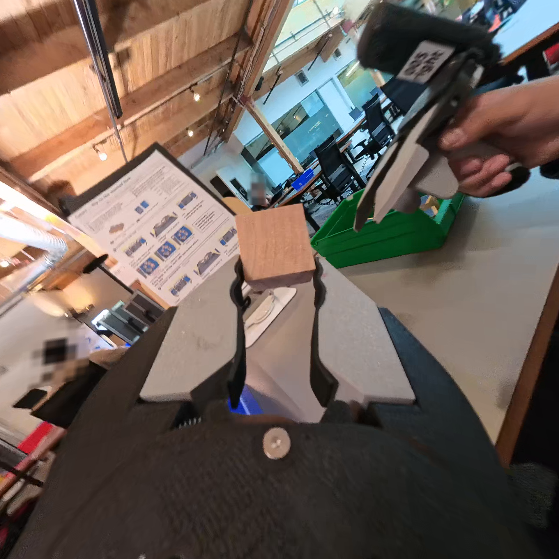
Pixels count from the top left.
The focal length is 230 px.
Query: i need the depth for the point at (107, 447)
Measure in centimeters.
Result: 5 cm.
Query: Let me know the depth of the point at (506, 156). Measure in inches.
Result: 8 in or so.
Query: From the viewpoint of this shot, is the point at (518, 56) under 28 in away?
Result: no
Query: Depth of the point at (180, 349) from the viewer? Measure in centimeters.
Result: The point at (180, 349) sits about 8 cm away.
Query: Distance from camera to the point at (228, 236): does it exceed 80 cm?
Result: no
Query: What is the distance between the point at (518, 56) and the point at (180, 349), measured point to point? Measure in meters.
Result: roughly 2.01 m
